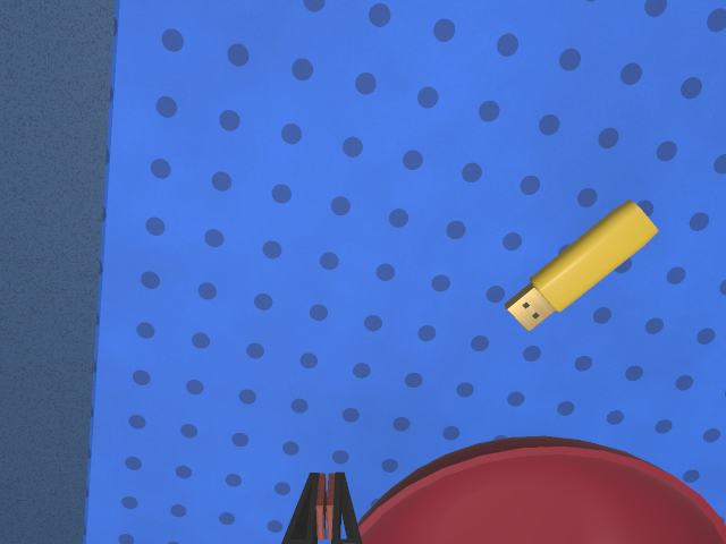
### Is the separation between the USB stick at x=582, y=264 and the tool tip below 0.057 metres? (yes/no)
no

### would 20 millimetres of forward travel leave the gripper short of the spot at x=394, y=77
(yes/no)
yes

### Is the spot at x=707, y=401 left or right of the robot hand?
right

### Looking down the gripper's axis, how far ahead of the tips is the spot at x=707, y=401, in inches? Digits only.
1.9

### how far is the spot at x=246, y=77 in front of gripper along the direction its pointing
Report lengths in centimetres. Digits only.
4.6

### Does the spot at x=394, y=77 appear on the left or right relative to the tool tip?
right

